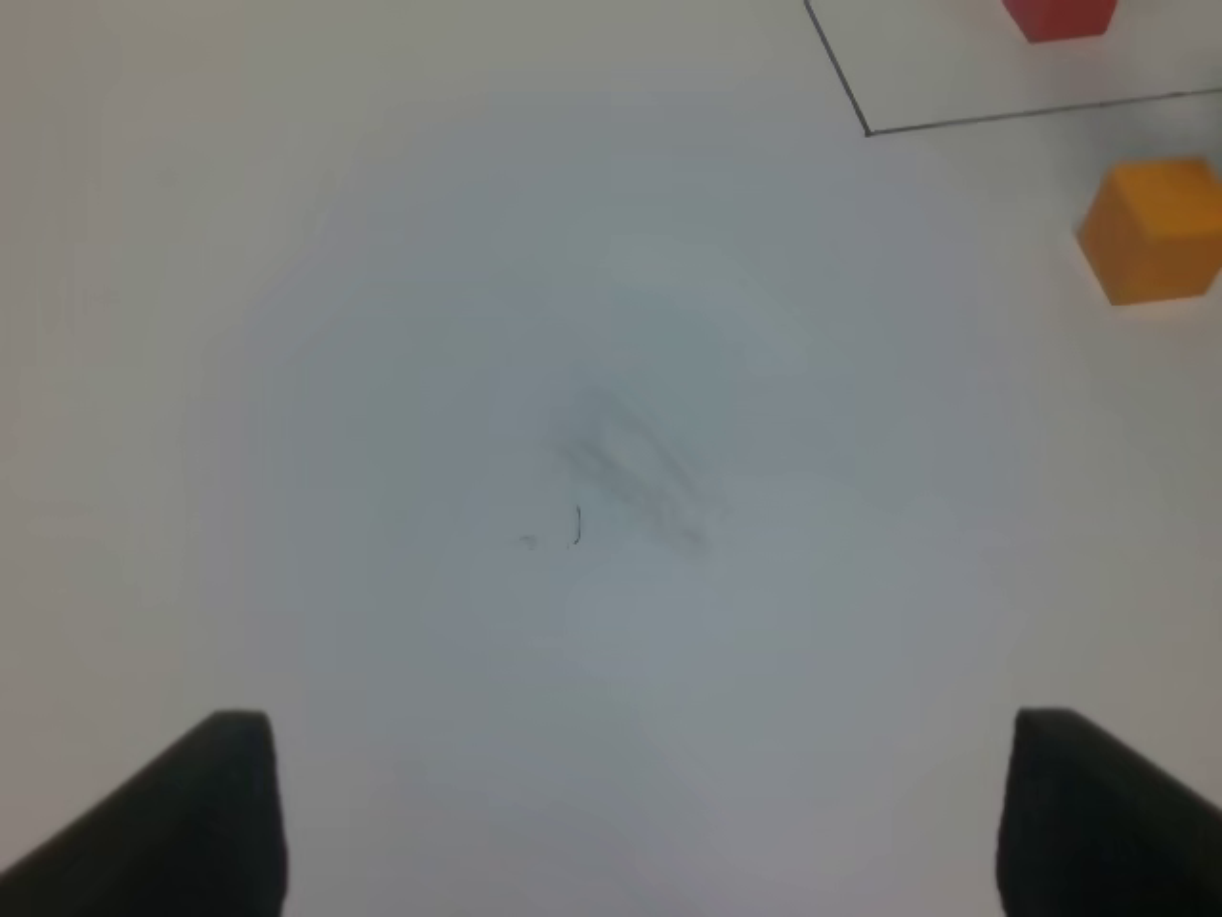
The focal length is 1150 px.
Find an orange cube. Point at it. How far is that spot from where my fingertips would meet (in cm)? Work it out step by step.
Where the fingertips would meet: pixel (652, 748), depth ≈ 12.4 cm
Orange cube: pixel (1152, 230), depth ≈ 44.2 cm
Ahead = object depth - fingertip depth = 44.2 - 12.4 = 31.8 cm
Right of the fingertips ≈ 19.7 cm
Down from the fingertips ≈ -11.9 cm
Total distance = √(ahead² + right² + down²) = √(31.8² + 19.7² + (-11.9)²) = 39.3 cm
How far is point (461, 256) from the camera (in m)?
0.48
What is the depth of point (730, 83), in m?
0.54
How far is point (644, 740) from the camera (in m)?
0.36
